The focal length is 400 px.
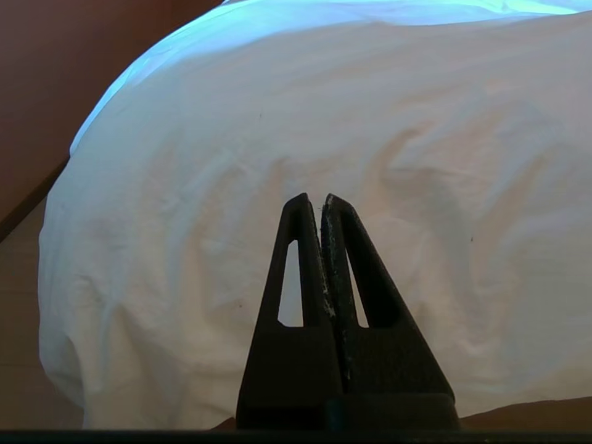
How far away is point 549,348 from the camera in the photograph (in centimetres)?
33.5

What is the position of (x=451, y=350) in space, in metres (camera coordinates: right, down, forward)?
(0.138, 0.114, 0.356)

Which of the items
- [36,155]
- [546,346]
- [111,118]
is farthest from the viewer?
[36,155]

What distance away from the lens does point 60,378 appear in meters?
0.41

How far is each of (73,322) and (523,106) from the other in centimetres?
45.9

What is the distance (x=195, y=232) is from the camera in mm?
361

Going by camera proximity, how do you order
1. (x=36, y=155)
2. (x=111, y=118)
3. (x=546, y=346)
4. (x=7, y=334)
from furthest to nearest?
(x=36, y=155) > (x=7, y=334) > (x=111, y=118) > (x=546, y=346)

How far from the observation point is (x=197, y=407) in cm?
40.5

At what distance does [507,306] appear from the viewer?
1.126 ft

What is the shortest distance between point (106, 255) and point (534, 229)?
14.84 inches

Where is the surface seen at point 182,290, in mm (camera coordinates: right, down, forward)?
(-103, 62, 362)

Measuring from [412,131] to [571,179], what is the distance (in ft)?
0.44

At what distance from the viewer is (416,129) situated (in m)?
0.35

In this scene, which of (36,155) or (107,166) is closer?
(107,166)

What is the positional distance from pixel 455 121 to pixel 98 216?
1.119ft

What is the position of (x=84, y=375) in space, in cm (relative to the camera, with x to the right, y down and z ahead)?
(-20.1, 14.6, 37.7)

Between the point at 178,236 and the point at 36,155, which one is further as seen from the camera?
the point at 36,155

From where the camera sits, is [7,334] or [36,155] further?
[36,155]

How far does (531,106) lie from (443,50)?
116mm

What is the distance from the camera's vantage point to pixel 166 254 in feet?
1.19

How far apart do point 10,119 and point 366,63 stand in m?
1.18

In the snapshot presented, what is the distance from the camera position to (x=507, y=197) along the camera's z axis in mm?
337

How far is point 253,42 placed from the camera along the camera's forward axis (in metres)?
0.45
